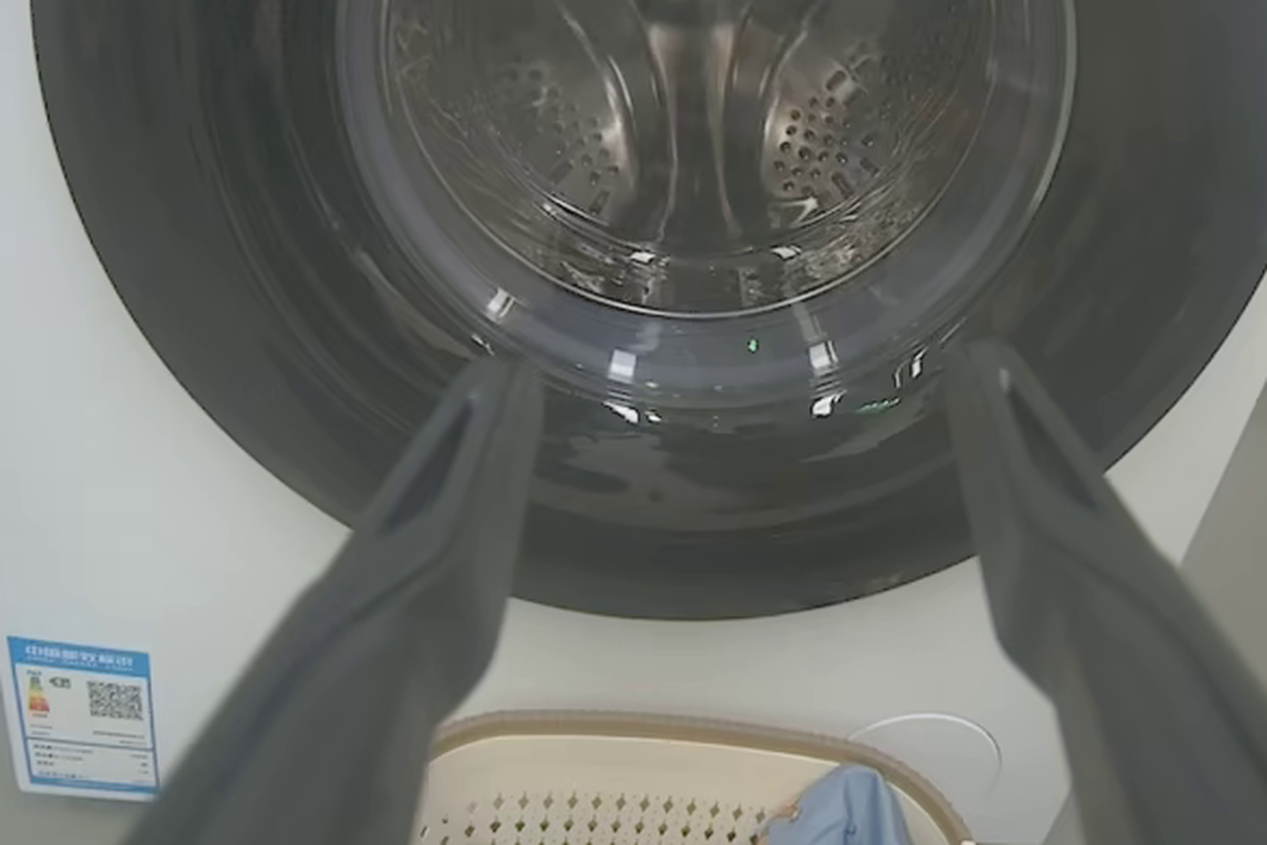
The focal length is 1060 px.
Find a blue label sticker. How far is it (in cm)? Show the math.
Position in the image: (78, 686)
Edge pixels: (18, 716), (154, 716)
Size in the image = 154 - 18 = 136 px
Actual size: about 7.0 cm
Depth = focal length * actual size / size in the image = 1060 * 7.0 / 136 = 54.6 cm
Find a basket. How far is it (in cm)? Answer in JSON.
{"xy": [587, 809], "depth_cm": 55.3}
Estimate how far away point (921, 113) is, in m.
0.48
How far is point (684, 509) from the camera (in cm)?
48.7
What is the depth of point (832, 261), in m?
0.51
